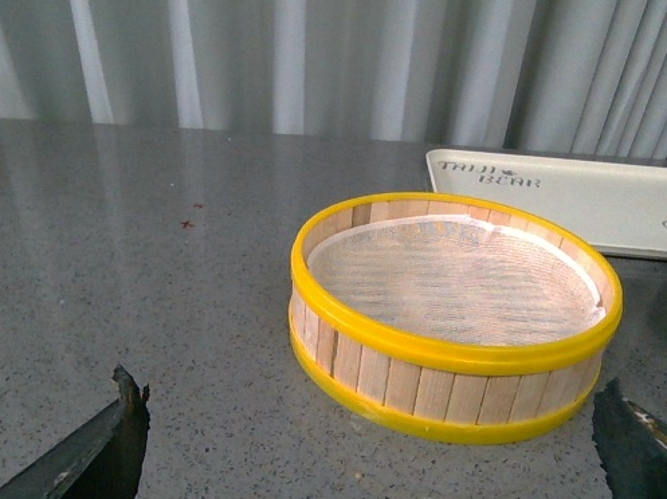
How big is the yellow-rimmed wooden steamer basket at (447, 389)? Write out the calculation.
Physical size: about 18.0 cm
Opposite edges: (293, 282), (602, 353)
Size in pixels = sqrt((602 - 293)^2 + (353 - 282)^2) = 317 px
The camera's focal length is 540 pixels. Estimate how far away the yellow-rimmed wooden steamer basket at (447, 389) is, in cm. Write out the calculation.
Distance = focal length * physical size / size in pixels = 540 * 18.0 / 317 = 30.7 cm
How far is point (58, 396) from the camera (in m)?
0.32
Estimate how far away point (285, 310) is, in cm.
40.7
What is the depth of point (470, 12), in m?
0.72
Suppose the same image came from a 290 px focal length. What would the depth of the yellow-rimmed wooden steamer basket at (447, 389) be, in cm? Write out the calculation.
Distance = focal length * physical size / size in pixels = 290 * 18.0 / 317 = 16.5 cm
